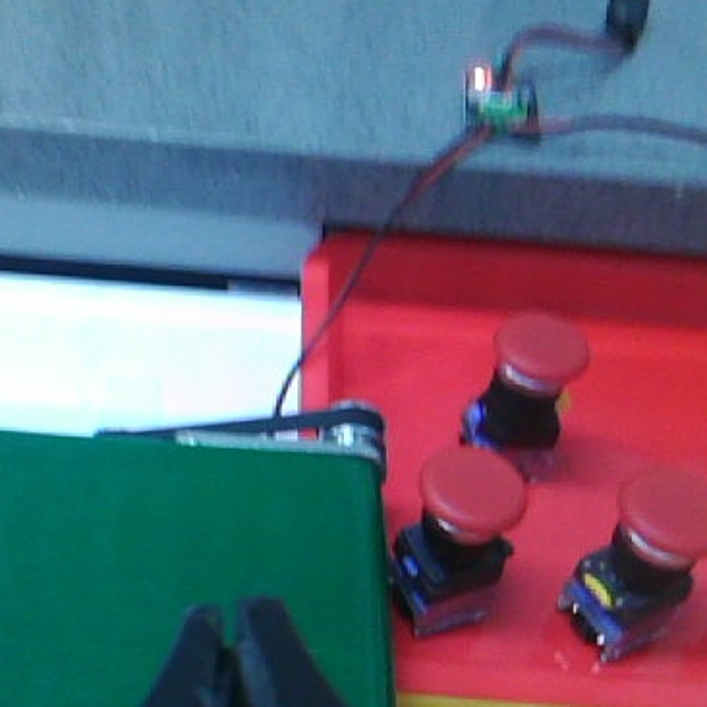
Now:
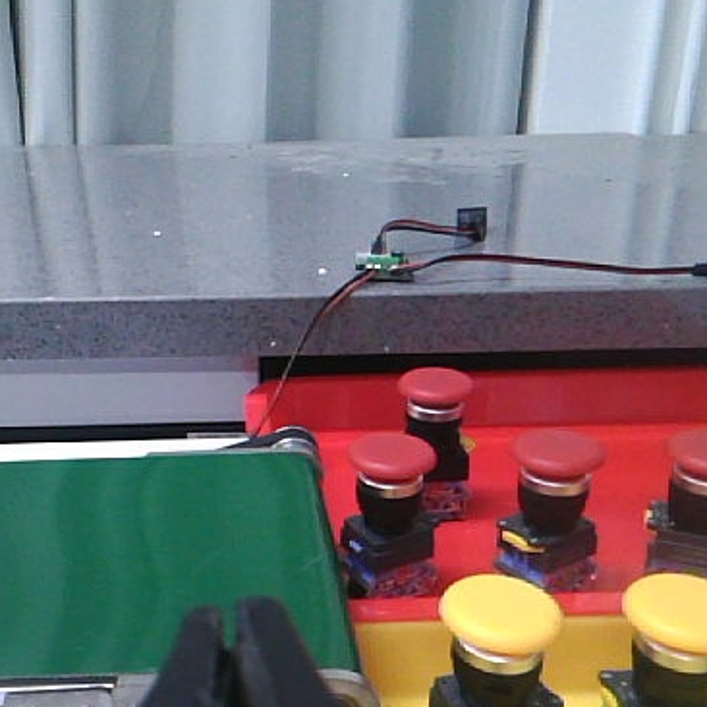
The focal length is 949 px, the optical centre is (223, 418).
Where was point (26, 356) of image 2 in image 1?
[39, 192]
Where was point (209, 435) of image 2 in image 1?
[256, 293]
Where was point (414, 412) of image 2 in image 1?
[506, 374]
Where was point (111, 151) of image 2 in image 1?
out of view
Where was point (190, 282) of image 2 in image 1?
[250, 109]
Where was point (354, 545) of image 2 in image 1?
[409, 566]
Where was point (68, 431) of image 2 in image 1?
[89, 263]
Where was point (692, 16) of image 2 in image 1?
out of view
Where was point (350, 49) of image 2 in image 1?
out of view
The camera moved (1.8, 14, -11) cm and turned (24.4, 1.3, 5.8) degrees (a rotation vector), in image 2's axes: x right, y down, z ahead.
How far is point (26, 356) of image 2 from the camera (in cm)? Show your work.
In image 1: (39, 192)
Lens distortion: small
With the camera's turn undone = (39, 192) rotated by (-24.4, -1.3, -5.8) degrees = (16, 623)
Parallax in y = 623 − 356 = 267 px
Pixels from centre = 623 − 418 = 205 px
Depth = (focal length × move down − pixels from centre × move ahead) ÷ parallax = (949 × 14 − 205 × (-11)) ÷ 267 = (13286 − (-2255)) ÷ 267 = 15541 ÷ 267 = 58.2 cm
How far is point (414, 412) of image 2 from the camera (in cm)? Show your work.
In image 1: (506, 374)
Lens distortion: small
With the camera's turn undone = (506, 374) rotated by (-24.4, -1.3, -5.8) degrees = (516, 764)
Parallax in y = 764 − 412 = 352 px
Pixels from centre = 764 − 418 = 346 px
Depth = (focal length × move down − pixels from centre × move ahead) ÷ parallax = (949 × 14 − 346 × (-11)) ÷ 352 = (13286 − (-3806)) ÷ 352 = 17092 ÷ 352 = 48.6 cm
